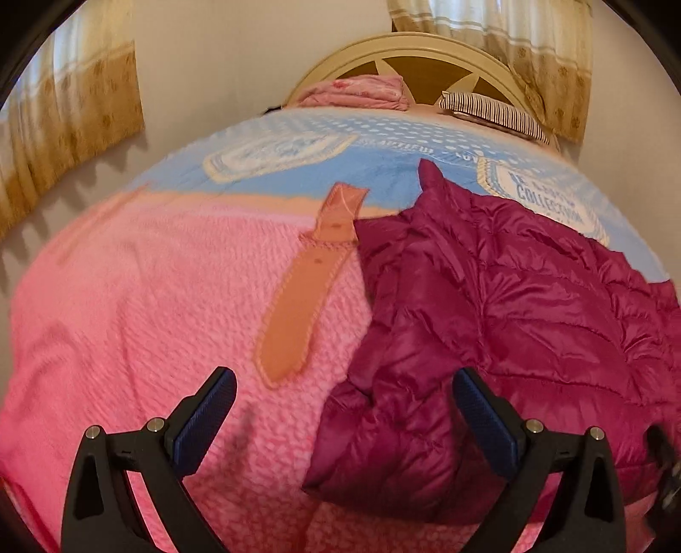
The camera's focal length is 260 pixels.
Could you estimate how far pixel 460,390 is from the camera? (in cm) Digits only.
9.8

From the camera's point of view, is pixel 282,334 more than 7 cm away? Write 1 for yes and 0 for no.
1

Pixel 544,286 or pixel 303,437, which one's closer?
pixel 303,437

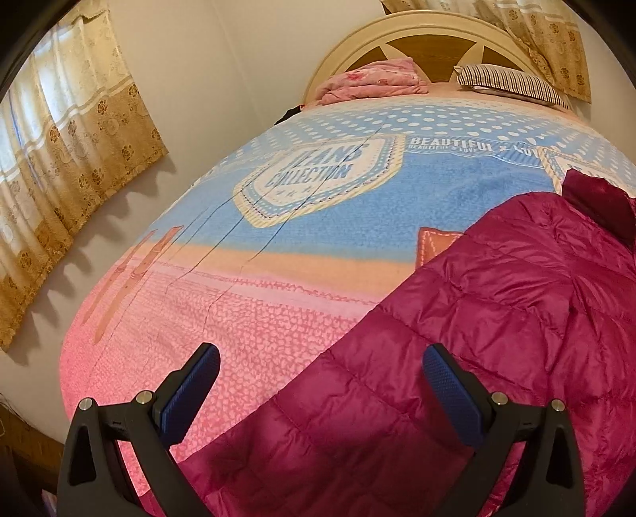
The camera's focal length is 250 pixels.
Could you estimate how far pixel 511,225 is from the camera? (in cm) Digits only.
17.1

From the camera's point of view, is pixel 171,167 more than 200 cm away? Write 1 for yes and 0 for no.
0

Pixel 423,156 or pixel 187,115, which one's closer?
pixel 423,156

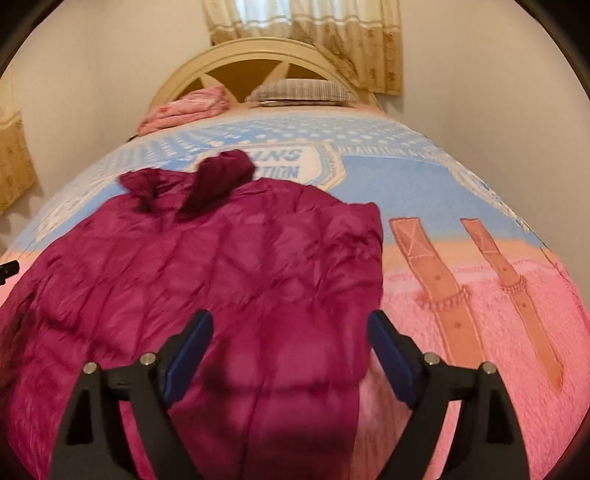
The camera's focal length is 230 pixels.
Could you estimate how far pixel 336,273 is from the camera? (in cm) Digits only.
15.9

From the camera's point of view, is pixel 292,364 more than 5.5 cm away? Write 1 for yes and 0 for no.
1

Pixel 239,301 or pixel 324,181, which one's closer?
pixel 239,301

